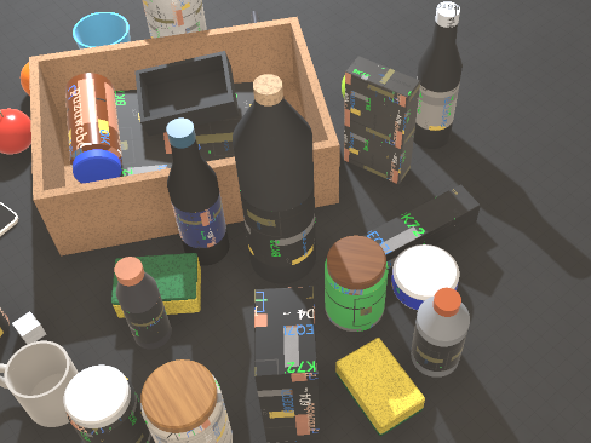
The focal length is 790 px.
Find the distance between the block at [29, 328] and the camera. Close to 98.5 cm.
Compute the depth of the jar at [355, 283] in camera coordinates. Roughly 90.2 cm.
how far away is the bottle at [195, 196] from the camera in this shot About 94.6 cm from the camera.
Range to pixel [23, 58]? Roughly 131.2 cm.
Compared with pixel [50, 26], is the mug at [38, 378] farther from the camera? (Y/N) N.
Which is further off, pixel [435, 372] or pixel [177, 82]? Pixel [177, 82] is further away.
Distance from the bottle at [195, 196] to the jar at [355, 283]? That's roughly 21.5 cm.
